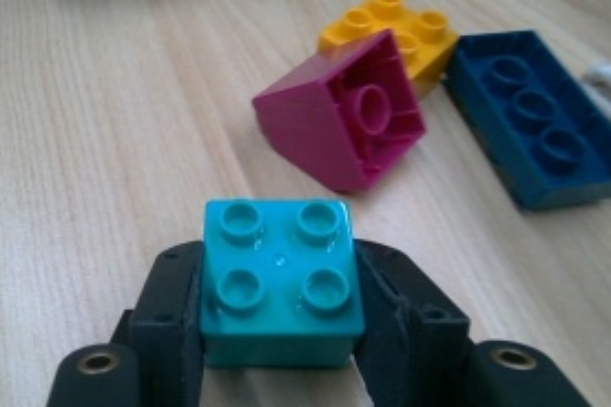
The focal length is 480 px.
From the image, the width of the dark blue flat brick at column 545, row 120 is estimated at 1.4 inches.
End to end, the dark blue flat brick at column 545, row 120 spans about 2.5 inches.
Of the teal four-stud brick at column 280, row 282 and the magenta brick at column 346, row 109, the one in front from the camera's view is the teal four-stud brick.
